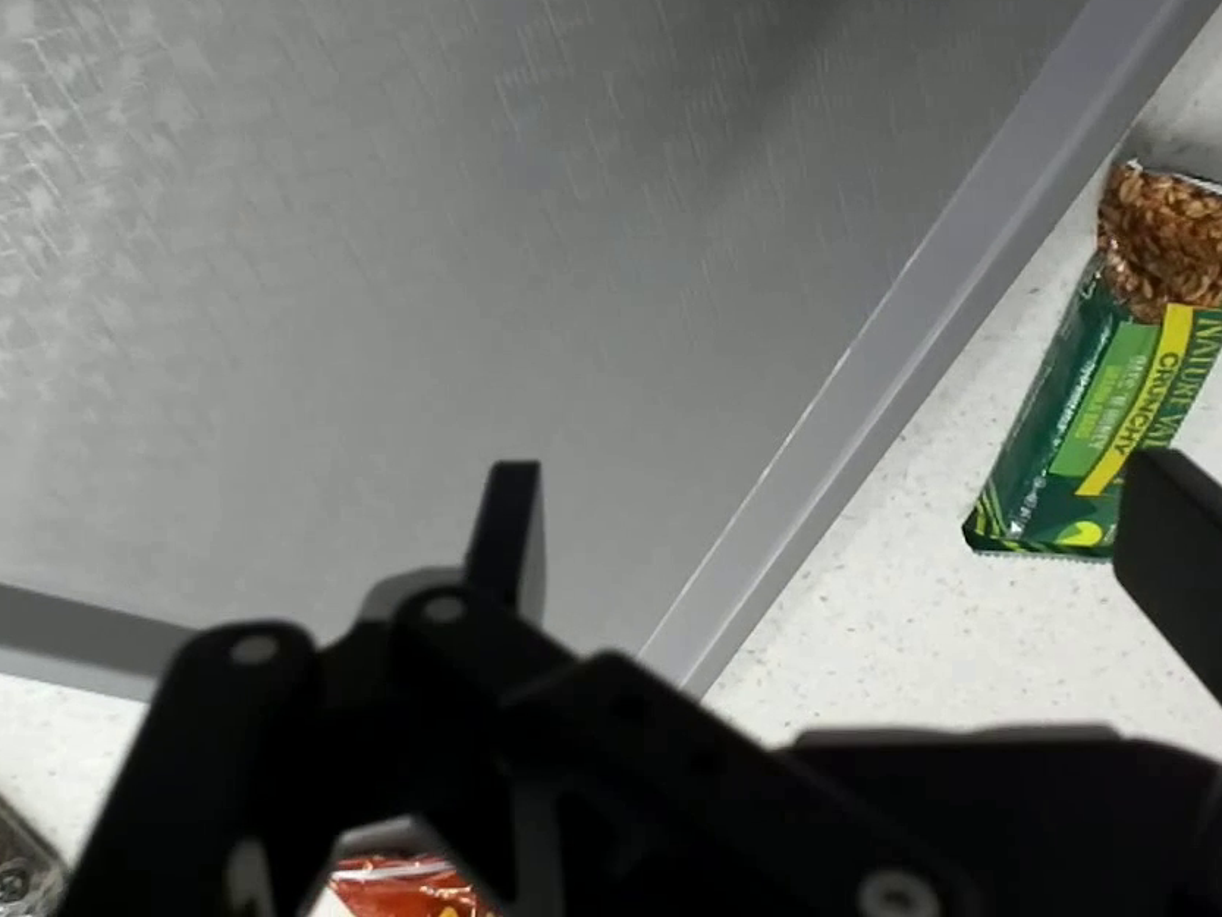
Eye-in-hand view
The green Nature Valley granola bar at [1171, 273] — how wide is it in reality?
1.7 in
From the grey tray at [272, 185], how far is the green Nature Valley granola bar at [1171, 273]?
9.1 in
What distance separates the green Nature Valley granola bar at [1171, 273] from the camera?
11.2 in
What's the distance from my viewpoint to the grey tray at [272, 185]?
10.2 in
